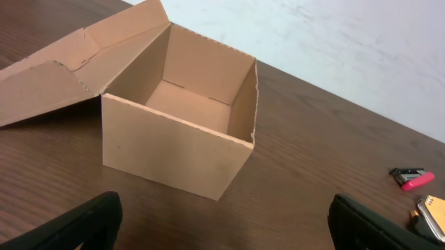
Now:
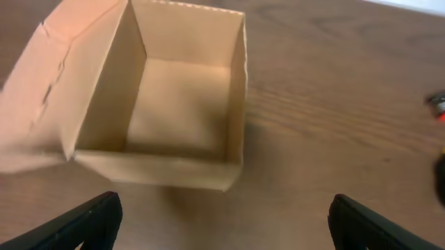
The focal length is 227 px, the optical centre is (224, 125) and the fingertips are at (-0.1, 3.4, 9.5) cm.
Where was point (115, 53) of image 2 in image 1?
[144, 58]
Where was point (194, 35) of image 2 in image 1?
[210, 67]
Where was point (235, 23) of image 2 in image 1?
[248, 63]
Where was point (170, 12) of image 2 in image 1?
[197, 43]
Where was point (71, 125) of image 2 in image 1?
[103, 79]
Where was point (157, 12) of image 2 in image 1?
[187, 40]
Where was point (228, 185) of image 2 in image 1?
[226, 187]
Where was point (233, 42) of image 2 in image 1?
[242, 79]
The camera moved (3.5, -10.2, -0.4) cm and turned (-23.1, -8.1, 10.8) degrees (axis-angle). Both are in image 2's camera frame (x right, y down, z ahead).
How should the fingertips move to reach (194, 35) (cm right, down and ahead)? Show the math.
In image 1: (210, 67)
Lens distortion: small
Corrected for the turn = (210, 67) rotated by (23.1, 8.1, -10.8) degrees = (220, -46)
Shift in y = -46 − 35 = -81 px
Pixels from centre = -46 − 125 = -171 px
Depth = (focal length × move down − pixels from centre × move ahead) / shift = (227 × (-10.2) − (-171) × (-0.4)) / (-81) = (-2315.4 − 68.4) / (-81) = -2383.8 / (-81) = 29.4 cm
Right of the camera ≈ -3.9 cm
Down from the camera ≈ -11.9 cm
From the fingertips = (right, down, depth) − fingertips = (-3.9, -11.9, 29.4) − (-0.1, 3.4, 9.5) = (-3.8, -15.3, 19.9) cm
Between the fingers? no
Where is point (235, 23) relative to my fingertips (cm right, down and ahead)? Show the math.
In image 1: (248, 63)
Lens distortion: small
Corrected for the turn = (248, 63) rotated by (23.1, 8.1, -10.8) degrees = (266, -66)
Shift in y = -66 − 23 = -89 px
Pixels from centre = -66 − 125 = -191 px
Depth = (focal length × move down − pixels from centre × move ahead) / shift = (227 × (-10.2) − (-191) × (-0.4)) / (-89) = (-2315.4 − 76.4) / (-89) = -2391.8 / (-89) = 26.9 cm
Right of the camera = (x − centre x) × depth / focal length = (235 − 224) × 26.9 / 227 = 1.3 cm
Down from the camera = (y − centre y) × depth / focal length = (23 − 125) × 26.9 / 227 = -12.1 cm
From the fingertips = (right, down, depth) − fingertips = (1.3, -12.1, 26.9) − (-0.1, 3.4, 9.5) = (1.4, -15.5, 17.4) cm
Between the fingers? no
